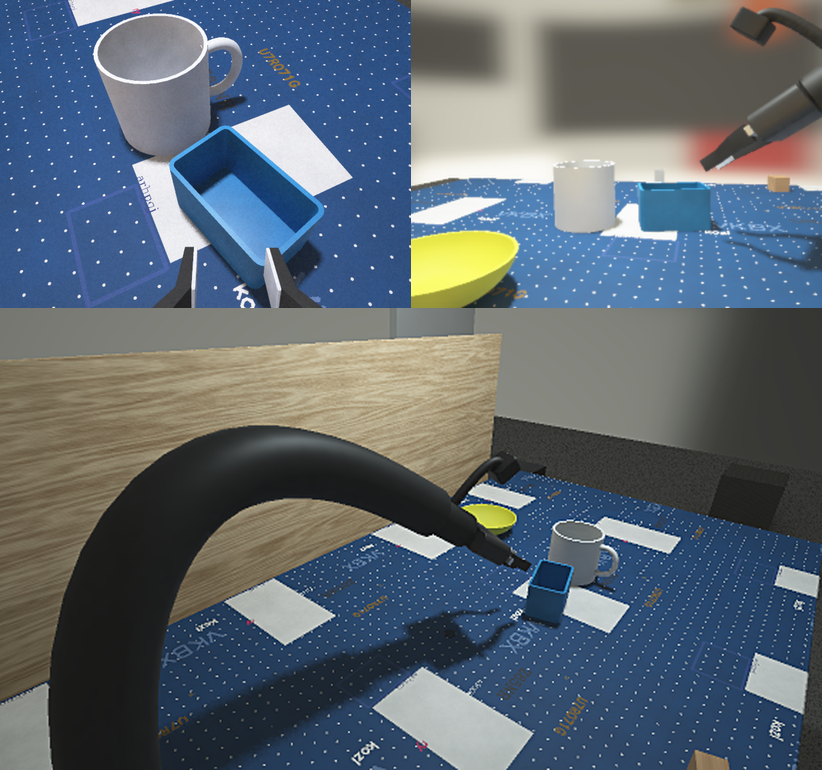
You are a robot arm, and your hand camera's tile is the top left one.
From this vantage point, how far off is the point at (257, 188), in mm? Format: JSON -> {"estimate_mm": 253}
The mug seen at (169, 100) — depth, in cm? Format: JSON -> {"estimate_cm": 24.0}
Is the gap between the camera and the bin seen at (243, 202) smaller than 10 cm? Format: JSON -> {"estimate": false}
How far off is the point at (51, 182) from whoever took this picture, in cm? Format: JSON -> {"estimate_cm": 28.2}
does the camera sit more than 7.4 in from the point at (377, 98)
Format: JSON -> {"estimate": true}
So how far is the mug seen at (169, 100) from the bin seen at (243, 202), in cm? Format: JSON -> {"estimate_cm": 10.3}
